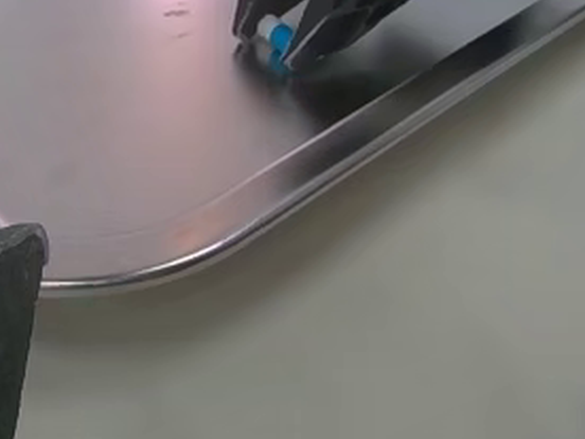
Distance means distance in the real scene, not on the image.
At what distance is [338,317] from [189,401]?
0.035 metres

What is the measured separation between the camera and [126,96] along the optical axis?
8.67 inches

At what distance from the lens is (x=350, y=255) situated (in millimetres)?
181

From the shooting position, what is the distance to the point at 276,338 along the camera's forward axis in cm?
16.3

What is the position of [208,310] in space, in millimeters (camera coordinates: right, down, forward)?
(-16, 18, 166)

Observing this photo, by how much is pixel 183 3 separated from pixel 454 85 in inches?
4.14

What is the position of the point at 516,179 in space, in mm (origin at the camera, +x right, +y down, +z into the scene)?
(54, -10, 202)

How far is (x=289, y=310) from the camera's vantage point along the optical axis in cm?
16.8

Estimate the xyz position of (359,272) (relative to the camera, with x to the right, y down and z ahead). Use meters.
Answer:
(0.014, 0.011, 0.177)

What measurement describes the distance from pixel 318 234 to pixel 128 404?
57 mm

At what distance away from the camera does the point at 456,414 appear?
154mm

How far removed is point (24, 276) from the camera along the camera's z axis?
96mm

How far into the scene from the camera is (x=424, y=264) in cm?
18.0

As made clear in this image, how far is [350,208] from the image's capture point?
19.1 centimetres

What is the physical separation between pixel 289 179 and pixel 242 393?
43mm

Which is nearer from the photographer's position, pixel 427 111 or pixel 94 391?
pixel 94 391

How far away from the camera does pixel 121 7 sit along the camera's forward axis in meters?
0.255

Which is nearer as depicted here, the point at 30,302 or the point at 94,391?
the point at 30,302

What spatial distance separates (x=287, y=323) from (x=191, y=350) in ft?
0.065

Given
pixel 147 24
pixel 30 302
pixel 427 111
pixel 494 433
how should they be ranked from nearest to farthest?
pixel 30 302 → pixel 494 433 → pixel 427 111 → pixel 147 24

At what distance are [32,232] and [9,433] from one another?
2.4cm

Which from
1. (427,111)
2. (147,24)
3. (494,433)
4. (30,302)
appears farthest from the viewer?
(147,24)
